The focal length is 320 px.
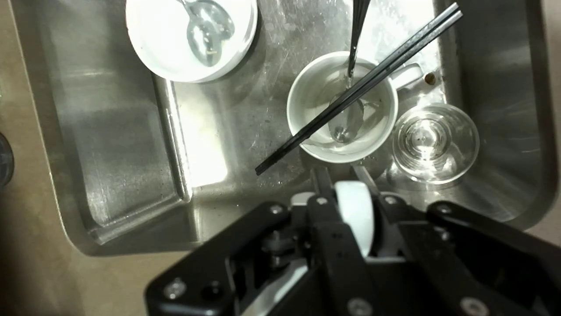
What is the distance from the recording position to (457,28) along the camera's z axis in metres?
0.34

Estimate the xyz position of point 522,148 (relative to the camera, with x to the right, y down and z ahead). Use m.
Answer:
(0.189, -0.008, 0.253)

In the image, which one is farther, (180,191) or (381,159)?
(180,191)

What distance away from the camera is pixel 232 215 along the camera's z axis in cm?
43.2

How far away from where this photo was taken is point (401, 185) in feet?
1.25

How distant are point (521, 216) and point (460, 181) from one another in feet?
0.39

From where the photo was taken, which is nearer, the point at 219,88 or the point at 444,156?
the point at 444,156

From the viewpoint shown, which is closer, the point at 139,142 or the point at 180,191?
the point at 139,142

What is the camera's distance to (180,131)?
0.46 m

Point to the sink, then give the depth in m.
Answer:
(118, 154), 0.385 m

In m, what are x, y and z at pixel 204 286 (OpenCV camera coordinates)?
(-0.021, 0.034, 0.085)

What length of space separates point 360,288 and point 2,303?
44.1cm

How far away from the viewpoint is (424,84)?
1.176ft

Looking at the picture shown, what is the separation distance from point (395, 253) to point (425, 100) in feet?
0.97

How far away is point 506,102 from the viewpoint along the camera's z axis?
0.28 meters

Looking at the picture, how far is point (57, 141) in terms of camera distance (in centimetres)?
31.4

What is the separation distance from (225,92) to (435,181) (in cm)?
28.8

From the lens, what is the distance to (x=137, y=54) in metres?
0.44
